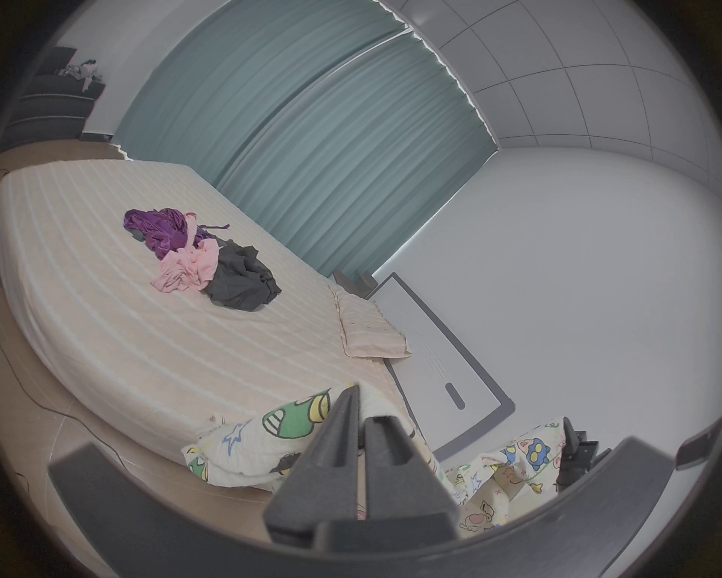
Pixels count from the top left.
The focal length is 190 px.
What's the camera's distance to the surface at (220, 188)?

137.7 cm

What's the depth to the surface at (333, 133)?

142.1 cm

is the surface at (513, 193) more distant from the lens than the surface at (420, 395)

Yes

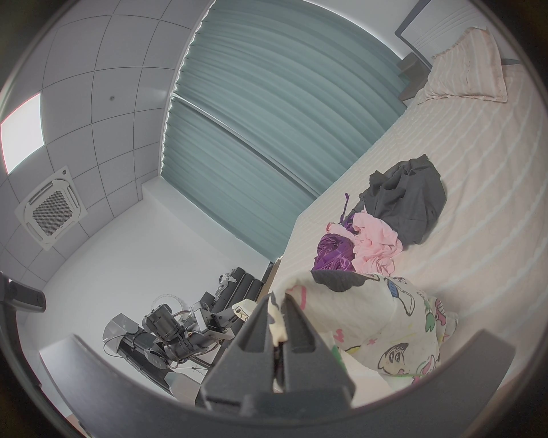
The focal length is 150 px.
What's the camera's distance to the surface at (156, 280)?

182.0 cm

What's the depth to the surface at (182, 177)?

234.0 cm

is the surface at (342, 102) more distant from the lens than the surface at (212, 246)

No

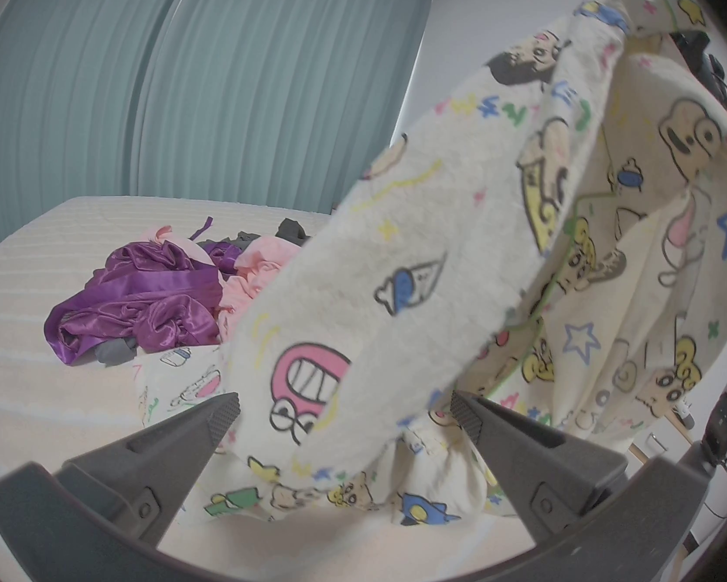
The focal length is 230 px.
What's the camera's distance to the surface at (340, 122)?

136.8 cm

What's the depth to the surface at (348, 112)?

135.6 cm

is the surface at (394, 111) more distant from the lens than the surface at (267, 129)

Yes

